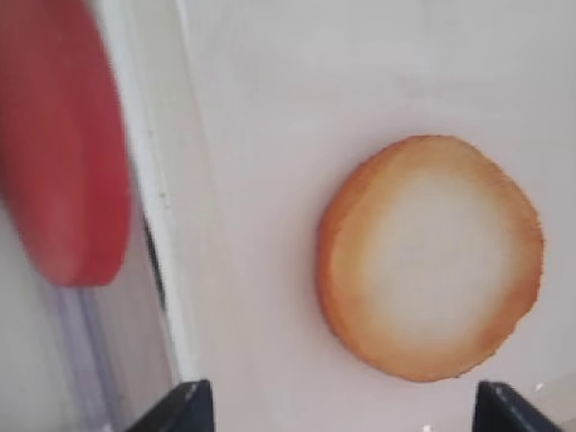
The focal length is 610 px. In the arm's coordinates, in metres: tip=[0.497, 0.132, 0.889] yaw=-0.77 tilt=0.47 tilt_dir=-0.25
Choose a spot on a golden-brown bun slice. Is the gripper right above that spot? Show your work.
Golden-brown bun slice: at (430, 237)
Going straight down, the gripper lands at: (216, 301)
Offset right in the image ≈ 0.079 m
Offset up in the image ≈ 0.021 m
Image right, in the arm's axes = (cos(yaw), sin(yaw)) = (cos(-0.77), sin(-0.77)) = (0.718, -0.696)
Image up, in the arm's axes = (-sin(yaw), cos(yaw)) = (0.696, 0.718)
Move = offset right × image right + offset up × image up = 0.079 × (0.718, -0.696) + 0.021 × (0.696, 0.718) = (0.071, -0.040) m
New position = tip + move = (0.497, 0.132) + (0.071, -0.040) = (0.568, 0.092) m
Length of the move = √(0.071² + (-0.040)²) = 0.081 m
Lined up (within 0.02 m)? 0.081 ≥ 0.02, so no
